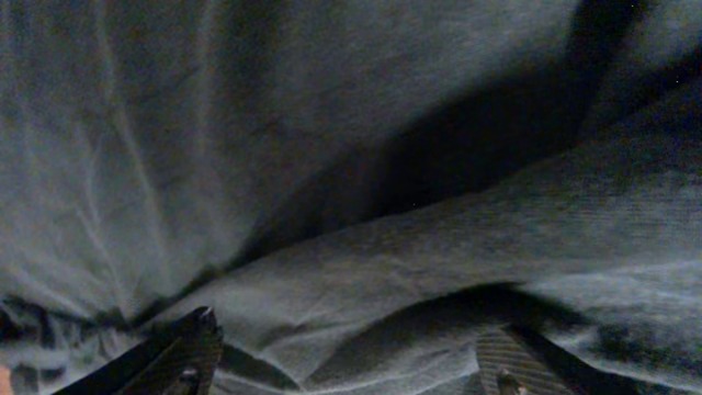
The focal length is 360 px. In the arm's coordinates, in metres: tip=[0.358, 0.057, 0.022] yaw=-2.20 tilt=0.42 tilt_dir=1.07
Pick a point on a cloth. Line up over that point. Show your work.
Cloth: at (305, 165)
Spot straight below the gripper: (366, 293)
Gap right in the picture ≈ -0.028 m
Gap up in the picture ≈ 0.032 m
Picture right, in the arm's axes = (cos(yaw), sin(yaw)) = (cos(-2.20), sin(-2.20)) = (-0.589, -0.808)
Picture up, in the arm's axes = (-sin(yaw), cos(yaw)) = (0.808, -0.589)
Move = gap right × picture right + gap up × picture up = -0.028 × (-0.589, -0.808) + 0.032 × (0.808, -0.589) = (0.042, 0.004) m
Target = tip + move = (0.358, 0.057) + (0.042, 0.004) = (0.400, 0.061) m
Length of the move = √(0.042² + 0.004²) = 0.042 m
Lined up already (within 0.02 m)? 0.042 ≥ 0.02, so no
